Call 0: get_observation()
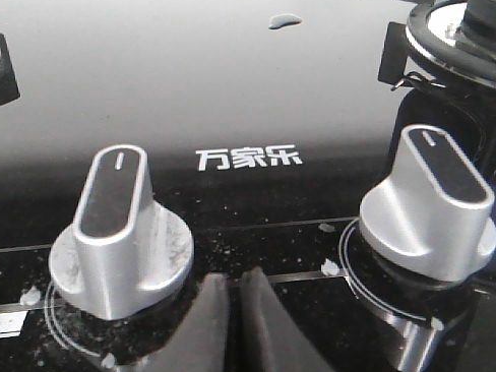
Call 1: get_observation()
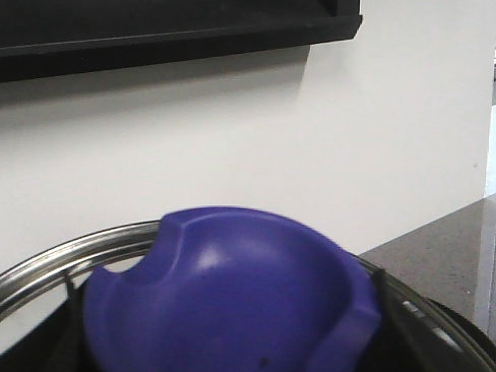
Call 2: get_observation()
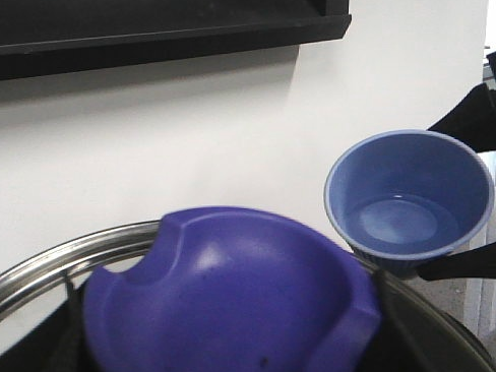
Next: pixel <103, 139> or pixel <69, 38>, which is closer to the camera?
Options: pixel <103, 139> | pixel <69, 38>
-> pixel <69, 38>
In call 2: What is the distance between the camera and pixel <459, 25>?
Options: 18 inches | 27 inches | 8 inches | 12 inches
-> 27 inches
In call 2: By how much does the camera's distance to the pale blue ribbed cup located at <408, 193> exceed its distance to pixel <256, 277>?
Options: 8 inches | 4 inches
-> 8 inches
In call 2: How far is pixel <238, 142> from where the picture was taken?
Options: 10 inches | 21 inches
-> 21 inches
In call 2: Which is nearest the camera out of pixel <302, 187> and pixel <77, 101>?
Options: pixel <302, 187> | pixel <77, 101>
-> pixel <77, 101>
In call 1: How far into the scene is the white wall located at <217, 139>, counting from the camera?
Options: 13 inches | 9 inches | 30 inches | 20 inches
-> 20 inches
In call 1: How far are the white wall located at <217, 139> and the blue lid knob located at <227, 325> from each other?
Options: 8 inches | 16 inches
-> 16 inches
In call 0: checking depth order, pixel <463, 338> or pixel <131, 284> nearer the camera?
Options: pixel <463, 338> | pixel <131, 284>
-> pixel <131, 284>
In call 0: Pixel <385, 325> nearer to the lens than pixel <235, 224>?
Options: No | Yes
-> Yes
